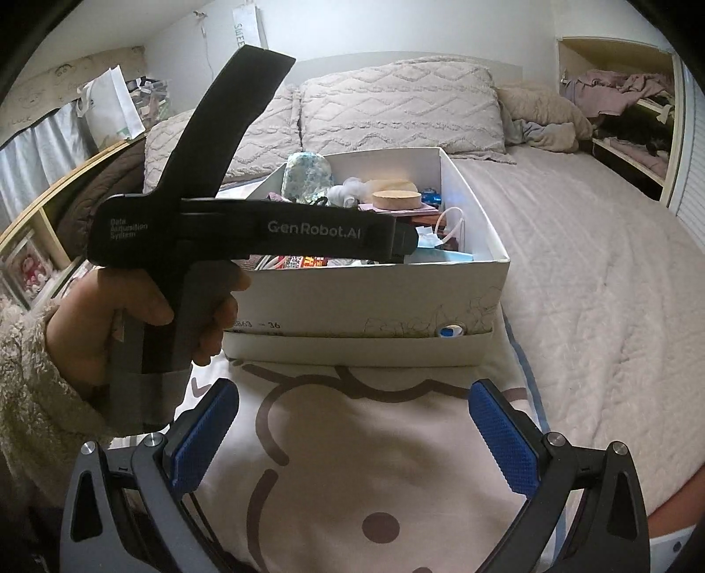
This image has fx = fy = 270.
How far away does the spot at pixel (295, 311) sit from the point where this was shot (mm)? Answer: 204
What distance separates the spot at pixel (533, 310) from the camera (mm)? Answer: 273
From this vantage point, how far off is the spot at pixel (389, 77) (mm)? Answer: 656
